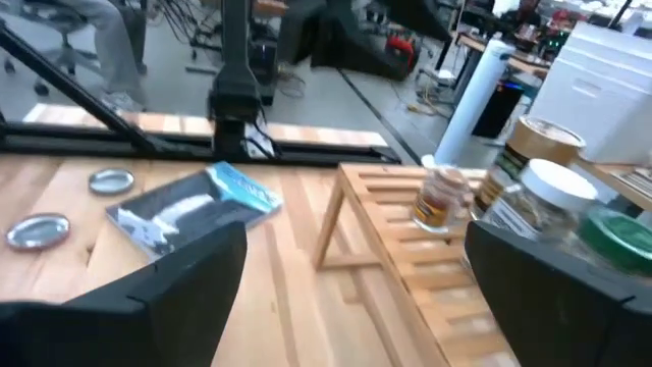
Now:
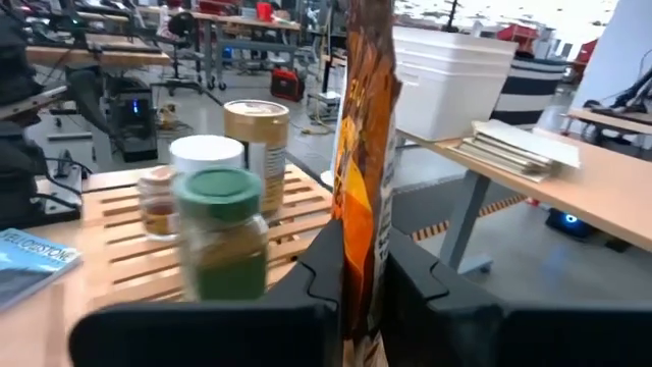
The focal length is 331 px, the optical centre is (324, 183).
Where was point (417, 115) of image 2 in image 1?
[585, 131]
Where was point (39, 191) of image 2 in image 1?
[245, 134]
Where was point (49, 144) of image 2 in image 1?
[186, 73]
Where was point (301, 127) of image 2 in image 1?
[407, 103]
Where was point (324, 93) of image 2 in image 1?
[437, 70]
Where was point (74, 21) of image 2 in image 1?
out of view
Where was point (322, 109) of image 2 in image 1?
[431, 88]
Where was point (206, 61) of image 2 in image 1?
hidden
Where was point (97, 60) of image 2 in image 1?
[250, 5]
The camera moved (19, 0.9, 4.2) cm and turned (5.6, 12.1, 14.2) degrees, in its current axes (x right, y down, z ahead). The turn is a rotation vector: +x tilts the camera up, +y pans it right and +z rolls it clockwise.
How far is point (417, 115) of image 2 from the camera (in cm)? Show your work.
Same point in image 1: (585, 131)
Lens distortion: small
Without the rotation = (585, 131) rotated by (-5.6, -12.1, -14.2) degrees = (471, 122)
Disparity in x = 471 - 417 = 54 px
Pixels from centre = 471 - 324 = 147 px
Depth = (focal length · move right - pixels from centre · move ahead) / disparity = (331 · 19 - 147 · 4.2) / 54 = (6289 - 617.4) / 54 = 5671.6 / 54 = 105.0 cm
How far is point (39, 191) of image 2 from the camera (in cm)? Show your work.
Same point in image 1: (245, 134)
Lens distortion: small
Without the rotation = (245, 134) rotated by (-5.6, -12.1, -14.2) degrees = (161, 195)
Disparity in x = 161 - 39 = 122 px
Pixels from centre = 161 - 324 = -163 px
Depth = (focal length · move right - pixels from centre · move ahead) / disparity = (331 · 19 - (-163) · 4.2) / 122 = (6289 - (-684.6)) / 122 = 6973.6 / 122 = 57.2 cm
